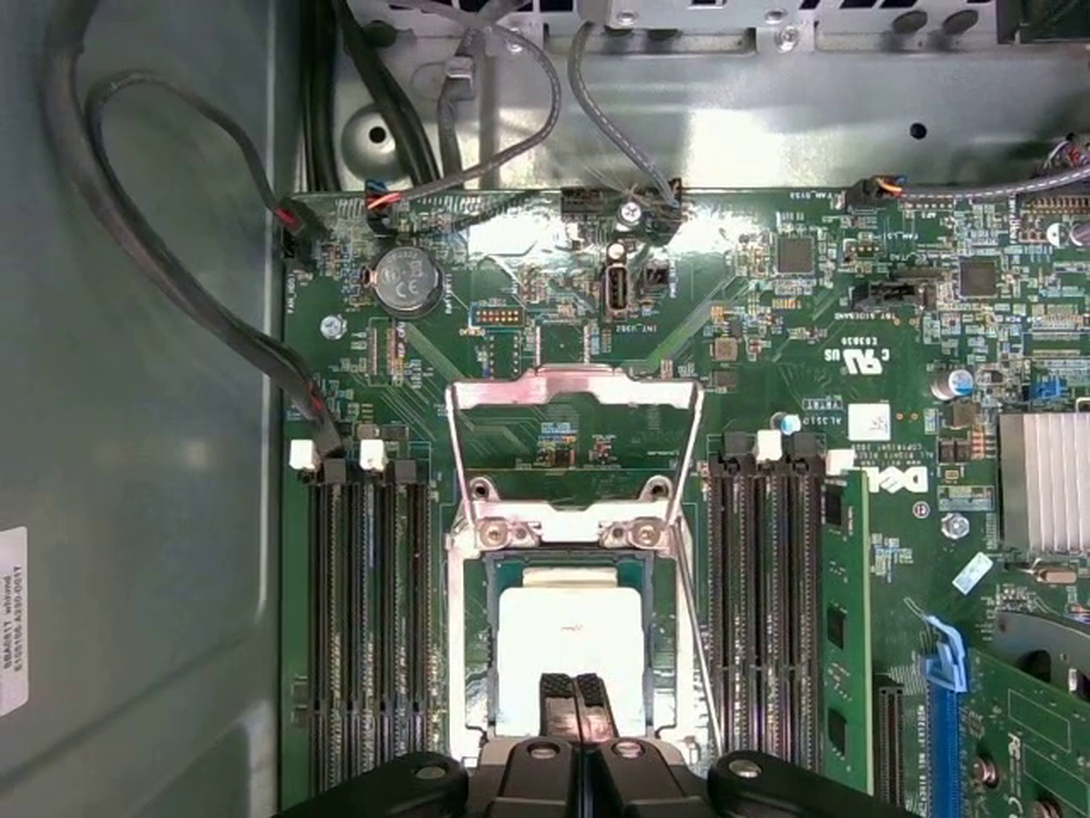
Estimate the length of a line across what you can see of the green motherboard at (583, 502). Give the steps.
Actual size ~ 22.4 cm
Edge pixels: (285, 502), (1002, 502)
Size in the image = 1002 - 285 = 717 px
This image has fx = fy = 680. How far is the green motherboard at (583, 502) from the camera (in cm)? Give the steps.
Distance = focal length * actual size / size in the image = 680 * 22.4 / 717 = 21.2 cm
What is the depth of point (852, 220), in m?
0.212
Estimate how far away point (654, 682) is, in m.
0.204
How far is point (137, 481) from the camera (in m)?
0.142
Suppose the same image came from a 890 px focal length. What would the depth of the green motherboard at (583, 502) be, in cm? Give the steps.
Distance = focal length * actual size / size in the image = 890 * 22.4 / 717 = 27.8 cm
